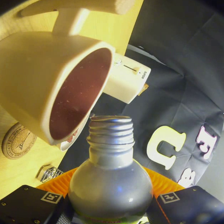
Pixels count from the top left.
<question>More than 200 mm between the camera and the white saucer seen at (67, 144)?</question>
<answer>yep</answer>
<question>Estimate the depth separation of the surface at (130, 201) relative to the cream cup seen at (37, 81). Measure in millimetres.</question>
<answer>21 mm</answer>
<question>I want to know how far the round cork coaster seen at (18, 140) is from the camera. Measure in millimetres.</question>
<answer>127 mm</answer>
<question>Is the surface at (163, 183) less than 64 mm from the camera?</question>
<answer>nope</answer>
